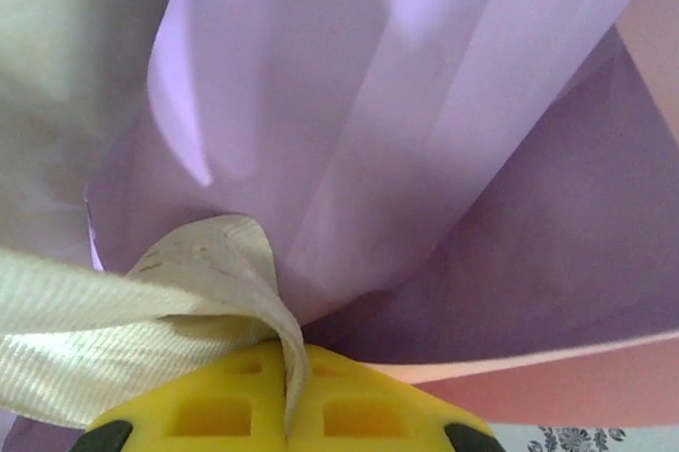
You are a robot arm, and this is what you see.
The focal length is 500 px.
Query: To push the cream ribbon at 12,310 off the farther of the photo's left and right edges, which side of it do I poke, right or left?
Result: left
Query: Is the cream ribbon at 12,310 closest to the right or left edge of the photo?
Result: left
